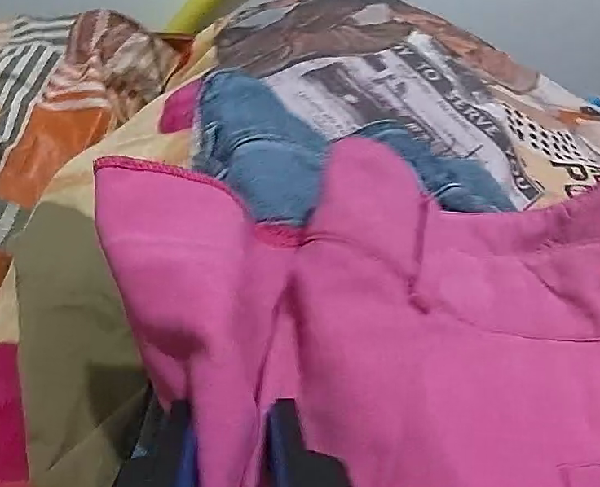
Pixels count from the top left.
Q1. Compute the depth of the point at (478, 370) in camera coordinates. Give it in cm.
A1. Roughly 13.3 centimetres.

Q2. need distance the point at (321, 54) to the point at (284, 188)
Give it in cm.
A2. About 31.6 centimetres apart.

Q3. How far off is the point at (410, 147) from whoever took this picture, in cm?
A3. Estimated at 28.2 centimetres.

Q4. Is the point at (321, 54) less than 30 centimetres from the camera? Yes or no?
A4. no

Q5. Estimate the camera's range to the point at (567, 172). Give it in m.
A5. Its depth is about 0.461 metres.

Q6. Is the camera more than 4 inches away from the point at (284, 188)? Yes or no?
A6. yes

